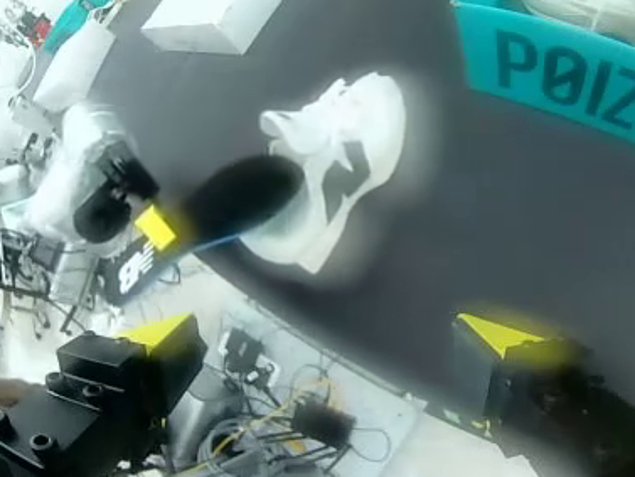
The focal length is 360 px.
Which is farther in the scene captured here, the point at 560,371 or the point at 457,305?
the point at 457,305

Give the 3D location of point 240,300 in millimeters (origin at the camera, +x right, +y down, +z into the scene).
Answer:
(-317, 260, 1427)

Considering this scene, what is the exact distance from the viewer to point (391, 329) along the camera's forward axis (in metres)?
0.410

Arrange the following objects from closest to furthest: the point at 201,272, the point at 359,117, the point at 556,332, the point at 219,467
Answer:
the point at 556,332, the point at 359,117, the point at 219,467, the point at 201,272

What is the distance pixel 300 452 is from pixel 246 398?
0.280 metres

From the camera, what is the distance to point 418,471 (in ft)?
3.209

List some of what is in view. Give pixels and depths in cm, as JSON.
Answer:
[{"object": "teal box", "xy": [610, 113], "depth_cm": 29.0}]

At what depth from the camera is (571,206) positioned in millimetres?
338

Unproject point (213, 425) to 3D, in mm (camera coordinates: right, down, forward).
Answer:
(-368, 671, 1100)

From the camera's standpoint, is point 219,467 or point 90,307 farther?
point 90,307

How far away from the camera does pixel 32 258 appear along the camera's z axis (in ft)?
5.529

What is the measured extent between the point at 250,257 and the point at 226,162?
183 mm

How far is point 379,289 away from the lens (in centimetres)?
42.8

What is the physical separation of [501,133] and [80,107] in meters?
0.625

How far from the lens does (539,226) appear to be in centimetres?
35.4

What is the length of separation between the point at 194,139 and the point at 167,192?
11.9cm

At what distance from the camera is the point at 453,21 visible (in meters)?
0.457

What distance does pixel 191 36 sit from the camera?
670mm
